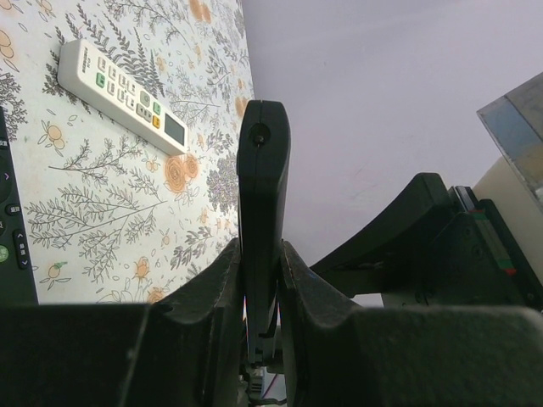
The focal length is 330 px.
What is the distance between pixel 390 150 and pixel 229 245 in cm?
65.3

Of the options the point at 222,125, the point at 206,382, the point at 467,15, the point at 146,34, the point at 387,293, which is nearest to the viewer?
the point at 206,382

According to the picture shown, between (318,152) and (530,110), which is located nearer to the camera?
(530,110)

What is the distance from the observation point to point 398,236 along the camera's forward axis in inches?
6.40

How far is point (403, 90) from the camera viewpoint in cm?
68.3

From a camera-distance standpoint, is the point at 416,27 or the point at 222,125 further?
the point at 416,27

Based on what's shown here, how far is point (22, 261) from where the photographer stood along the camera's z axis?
17.9 cm

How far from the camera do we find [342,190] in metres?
0.74

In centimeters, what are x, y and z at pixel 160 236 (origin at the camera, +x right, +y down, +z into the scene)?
(-10.4, 3.0, 33.2)

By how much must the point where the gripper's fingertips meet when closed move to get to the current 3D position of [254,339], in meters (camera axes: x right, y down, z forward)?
(-0.004, 0.044, 0.005)

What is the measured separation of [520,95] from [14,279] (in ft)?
0.78

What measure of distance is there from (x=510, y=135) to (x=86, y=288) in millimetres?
258

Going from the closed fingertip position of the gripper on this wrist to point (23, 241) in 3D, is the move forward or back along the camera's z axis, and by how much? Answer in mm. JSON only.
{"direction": "forward", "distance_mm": 32}

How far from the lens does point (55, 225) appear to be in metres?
0.22

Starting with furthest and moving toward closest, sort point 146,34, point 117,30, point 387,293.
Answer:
point 146,34 → point 117,30 → point 387,293

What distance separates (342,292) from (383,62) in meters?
0.62

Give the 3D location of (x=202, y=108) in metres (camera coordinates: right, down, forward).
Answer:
(-0.086, -0.134, 0.455)

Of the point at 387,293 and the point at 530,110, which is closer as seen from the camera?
the point at 530,110

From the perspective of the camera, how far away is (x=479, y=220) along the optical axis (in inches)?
5.47

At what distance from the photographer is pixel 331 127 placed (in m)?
0.73

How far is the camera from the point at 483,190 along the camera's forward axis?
150 millimetres

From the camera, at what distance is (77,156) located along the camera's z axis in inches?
9.53

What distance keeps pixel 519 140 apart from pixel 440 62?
68.0 centimetres

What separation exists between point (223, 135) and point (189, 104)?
0.343 feet

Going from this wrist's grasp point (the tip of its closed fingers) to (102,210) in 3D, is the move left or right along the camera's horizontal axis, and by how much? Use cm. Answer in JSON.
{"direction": "left", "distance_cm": 12.6}

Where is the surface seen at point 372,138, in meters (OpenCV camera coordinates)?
(0.230, -0.146, 0.712)

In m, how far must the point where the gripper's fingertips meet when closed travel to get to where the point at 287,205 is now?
0.63
